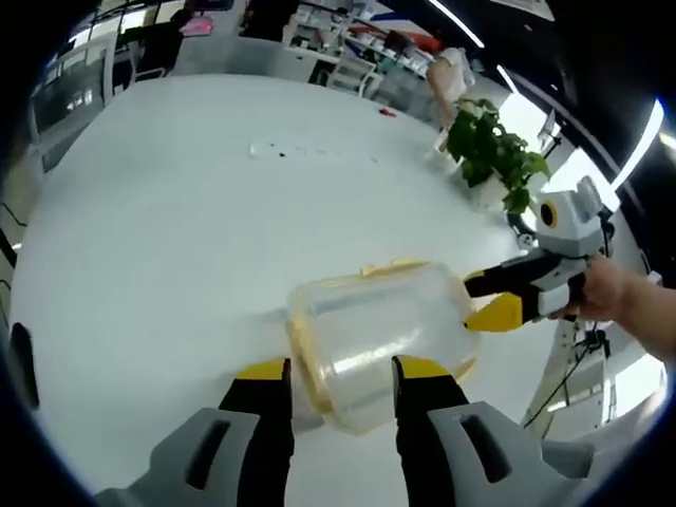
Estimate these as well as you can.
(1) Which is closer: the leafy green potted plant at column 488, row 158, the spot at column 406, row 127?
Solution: The leafy green potted plant at column 488, row 158 and the spot at column 406, row 127 differ in depth, and the closer of them is the leafy green potted plant at column 488, row 158.
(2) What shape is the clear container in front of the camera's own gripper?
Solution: Rectangular with rounded corners
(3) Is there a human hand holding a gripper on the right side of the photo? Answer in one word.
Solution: Yes
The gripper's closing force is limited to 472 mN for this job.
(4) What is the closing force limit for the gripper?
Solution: The gripper's closing force is limited to 472 mN.
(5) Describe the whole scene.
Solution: A wide-angle view shows a clear plastic container with yellowish edges on a white tabletop, with yellow-tipped gripper fingers in the foreground. A hand reaches in from the right holding another gripper close to the container, and a leafy plant stands near the far edge. Behind the table is a bright room with chairs, desks and overhead strip lights.
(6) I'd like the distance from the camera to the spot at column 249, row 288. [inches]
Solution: As far as I can tell, the spot at column 249, row 288 is 7.8 in from the camera.
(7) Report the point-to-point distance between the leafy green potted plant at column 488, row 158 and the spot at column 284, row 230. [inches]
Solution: The spot at column 284, row 230 lies at a distance from the leafy green potted plant at column 488, row 158 of about 22.2 in.
